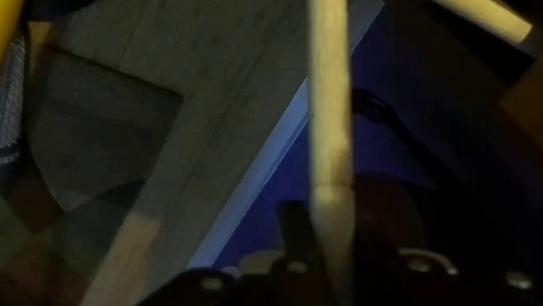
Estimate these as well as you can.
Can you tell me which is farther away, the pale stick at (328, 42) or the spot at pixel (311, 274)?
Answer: pale stick at (328, 42)
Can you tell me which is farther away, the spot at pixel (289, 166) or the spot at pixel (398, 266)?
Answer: spot at pixel (289, 166)
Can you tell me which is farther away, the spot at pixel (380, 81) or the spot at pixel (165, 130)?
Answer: spot at pixel (165, 130)
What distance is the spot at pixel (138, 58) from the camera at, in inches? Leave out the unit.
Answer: 49.5
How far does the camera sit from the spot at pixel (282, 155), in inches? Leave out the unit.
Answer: 51.8
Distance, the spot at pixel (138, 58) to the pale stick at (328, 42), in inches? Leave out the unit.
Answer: 45.1
